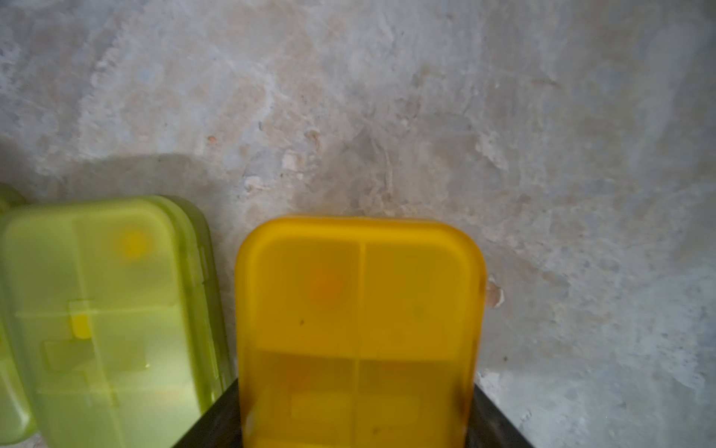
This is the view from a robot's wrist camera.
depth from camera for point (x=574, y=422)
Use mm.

110

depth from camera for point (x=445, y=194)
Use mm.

99

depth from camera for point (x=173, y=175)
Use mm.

103

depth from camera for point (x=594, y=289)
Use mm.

102

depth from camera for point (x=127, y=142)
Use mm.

102

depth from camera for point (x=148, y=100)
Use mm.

99

